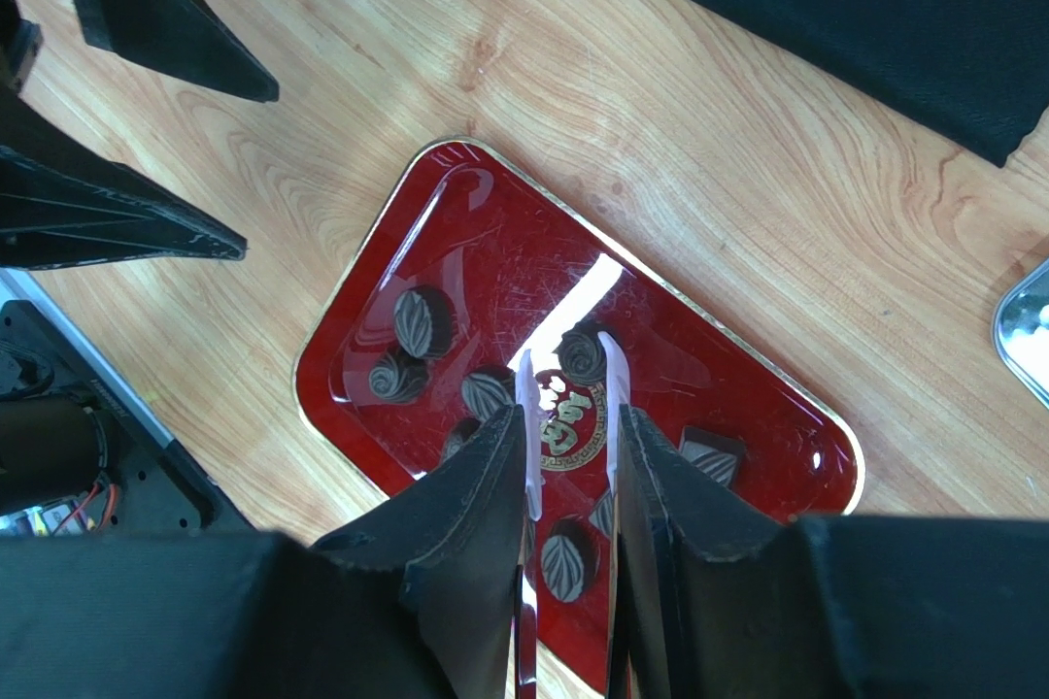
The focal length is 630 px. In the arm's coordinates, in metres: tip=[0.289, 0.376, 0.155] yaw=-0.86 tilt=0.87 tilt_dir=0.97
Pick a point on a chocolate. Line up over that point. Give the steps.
Chocolate: pixel (422, 321)
Going straight down, the gripper lands at: (659, 369)
Gap right in the image ≈ -0.109 m
Gap up in the image ≈ 0.022 m
Image right, in the arm's axes = (cos(yaw), sin(yaw)) = (cos(-0.86), sin(-0.86)) = (0.652, -0.758)
Image up, in the arm's axes = (-sin(yaw), cos(yaw)) = (0.758, 0.652)
Move = gap right × image right + gap up × image up = -0.109 × (0.652, -0.758) + 0.022 × (0.758, 0.652) = (-0.054, 0.097) m
Target = tip + move = (0.289, 0.376) + (-0.054, 0.097) = (0.235, 0.473) m
Length of the move = √((-0.054)² + 0.097²) = 0.111 m
Lined up before the move (within 0.02 m)? 0.111 ≥ 0.02, so no
